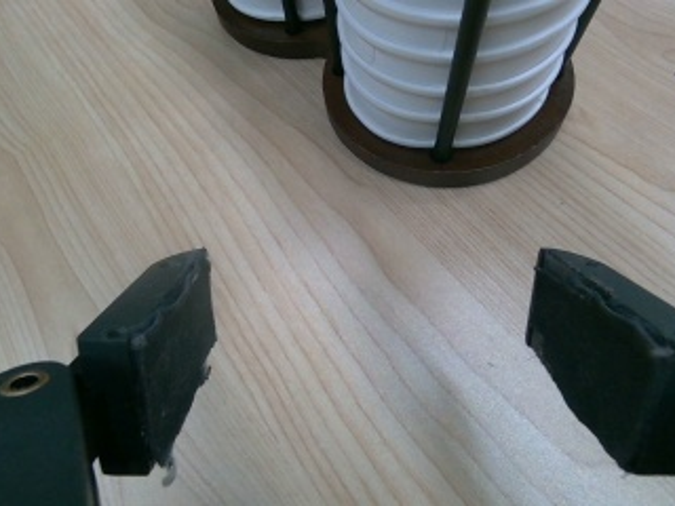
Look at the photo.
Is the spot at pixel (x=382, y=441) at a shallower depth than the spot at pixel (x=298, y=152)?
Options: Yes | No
Yes
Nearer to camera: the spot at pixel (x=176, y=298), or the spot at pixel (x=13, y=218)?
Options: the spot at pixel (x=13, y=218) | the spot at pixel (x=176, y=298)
the spot at pixel (x=176, y=298)
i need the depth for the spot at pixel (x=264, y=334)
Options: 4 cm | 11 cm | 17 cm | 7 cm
17 cm
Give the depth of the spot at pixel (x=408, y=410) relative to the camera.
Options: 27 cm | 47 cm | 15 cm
15 cm
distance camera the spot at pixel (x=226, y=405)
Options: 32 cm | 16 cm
16 cm
